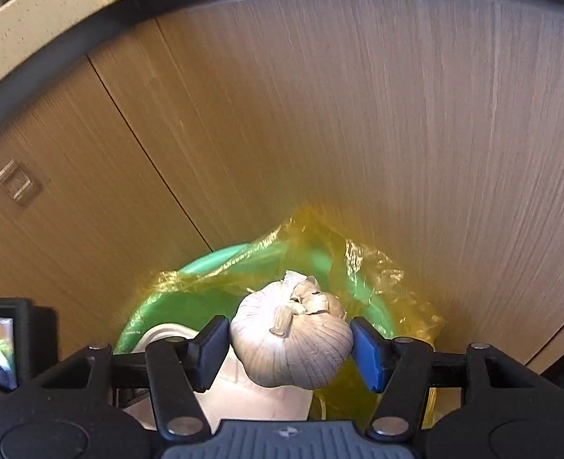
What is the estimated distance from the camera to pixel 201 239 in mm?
439

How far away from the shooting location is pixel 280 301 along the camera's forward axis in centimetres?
12.8

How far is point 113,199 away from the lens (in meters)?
0.330

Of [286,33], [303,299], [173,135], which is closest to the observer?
[303,299]

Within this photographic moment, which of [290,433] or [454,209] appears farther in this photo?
[454,209]

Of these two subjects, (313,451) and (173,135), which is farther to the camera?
(173,135)

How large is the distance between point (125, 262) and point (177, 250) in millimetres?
71

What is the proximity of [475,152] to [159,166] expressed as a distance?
305 millimetres

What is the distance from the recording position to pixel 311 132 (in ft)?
0.802

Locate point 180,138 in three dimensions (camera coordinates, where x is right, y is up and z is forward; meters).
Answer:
(-0.109, 0.098, 0.355)

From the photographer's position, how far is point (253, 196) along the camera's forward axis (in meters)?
0.377

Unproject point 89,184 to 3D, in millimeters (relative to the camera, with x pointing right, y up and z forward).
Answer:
(-190, 45, 304)

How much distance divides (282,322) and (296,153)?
0.601 feet

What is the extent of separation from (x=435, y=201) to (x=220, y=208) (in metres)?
0.276

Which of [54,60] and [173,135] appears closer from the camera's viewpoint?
[54,60]

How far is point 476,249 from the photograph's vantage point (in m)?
0.212

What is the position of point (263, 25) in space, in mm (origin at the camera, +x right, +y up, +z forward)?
(-12, 126, 189)

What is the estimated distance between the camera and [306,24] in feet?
0.560

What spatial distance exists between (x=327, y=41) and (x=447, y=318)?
0.249 m

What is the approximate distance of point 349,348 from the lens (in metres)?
0.119

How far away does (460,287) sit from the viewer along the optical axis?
24.8 centimetres

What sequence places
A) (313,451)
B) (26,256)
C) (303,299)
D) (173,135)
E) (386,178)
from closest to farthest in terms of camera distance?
1. (313,451)
2. (303,299)
3. (386,178)
4. (26,256)
5. (173,135)

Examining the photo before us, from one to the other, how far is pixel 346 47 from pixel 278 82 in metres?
0.067
